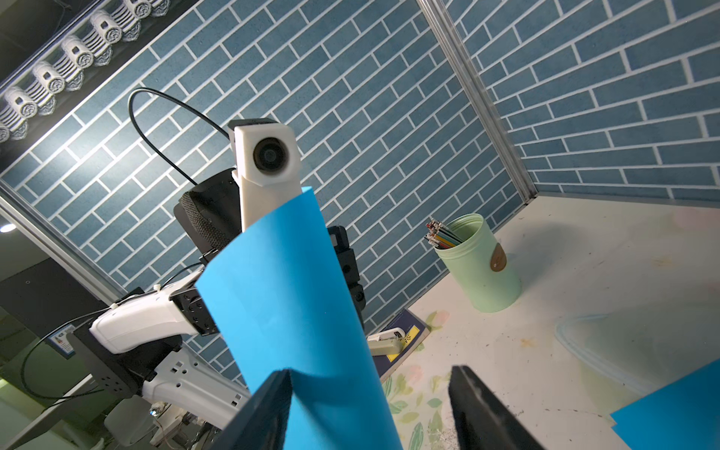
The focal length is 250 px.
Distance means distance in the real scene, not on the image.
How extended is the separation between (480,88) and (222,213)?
0.709 meters

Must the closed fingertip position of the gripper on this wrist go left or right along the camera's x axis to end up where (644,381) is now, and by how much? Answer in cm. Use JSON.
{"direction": "right", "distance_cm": 32.3}

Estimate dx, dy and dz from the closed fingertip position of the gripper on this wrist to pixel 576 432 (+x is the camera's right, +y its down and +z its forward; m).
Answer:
(0.248, 0.166, 0.198)

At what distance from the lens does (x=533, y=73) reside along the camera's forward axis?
531 millimetres

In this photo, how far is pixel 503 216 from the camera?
0.775m

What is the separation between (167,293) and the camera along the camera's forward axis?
0.293m

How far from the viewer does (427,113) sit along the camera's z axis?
0.676m

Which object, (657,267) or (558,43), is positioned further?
(558,43)

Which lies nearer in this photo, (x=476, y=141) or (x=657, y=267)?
(x=657, y=267)

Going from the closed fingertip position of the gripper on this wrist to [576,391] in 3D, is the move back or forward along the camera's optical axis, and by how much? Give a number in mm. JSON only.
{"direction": "forward", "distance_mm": 227}

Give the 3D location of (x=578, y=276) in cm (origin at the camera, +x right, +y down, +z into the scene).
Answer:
(37.5, 7.1, 44.0)

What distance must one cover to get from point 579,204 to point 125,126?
102.2 centimetres

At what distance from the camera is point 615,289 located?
38.5 cm

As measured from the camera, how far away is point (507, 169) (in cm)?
74.1

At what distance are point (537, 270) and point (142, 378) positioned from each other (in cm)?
68.7

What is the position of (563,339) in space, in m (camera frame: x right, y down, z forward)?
(0.300, 0.148, 0.379)

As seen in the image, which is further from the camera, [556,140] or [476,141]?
[476,141]

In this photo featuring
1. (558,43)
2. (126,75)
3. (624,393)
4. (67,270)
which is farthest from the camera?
(67,270)

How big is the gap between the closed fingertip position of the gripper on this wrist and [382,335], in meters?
0.536

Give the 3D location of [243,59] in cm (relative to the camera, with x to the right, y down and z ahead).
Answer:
(-27.1, -36.7, 57.2)

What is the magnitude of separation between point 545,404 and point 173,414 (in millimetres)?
1332

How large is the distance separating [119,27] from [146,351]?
60.0 centimetres

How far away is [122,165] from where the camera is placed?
1.865 feet

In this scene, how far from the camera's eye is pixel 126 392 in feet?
1.152

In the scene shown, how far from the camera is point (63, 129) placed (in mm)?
536

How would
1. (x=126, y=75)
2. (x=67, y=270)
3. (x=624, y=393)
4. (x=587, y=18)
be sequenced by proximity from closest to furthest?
(x=624, y=393), (x=587, y=18), (x=126, y=75), (x=67, y=270)

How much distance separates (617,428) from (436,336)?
0.296 metres
